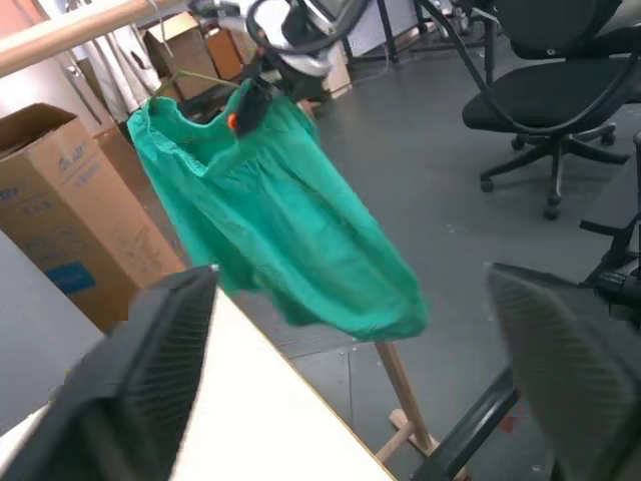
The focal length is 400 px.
the spot at pixel column 149, row 322 depth from viewpoint (centimetres) ... 7.1
depth reading for the spot at pixel column 501, row 292 (centimetres) ... 9.7
estimated depth of the spot at pixel column 187, row 229 (centimetres) ... 53.4
viewer distance to the spot at pixel column 340, row 437 (centimetres) ... 27.3
the spot at pixel column 264, row 132 z distance from camera (centimetres) ... 43.5
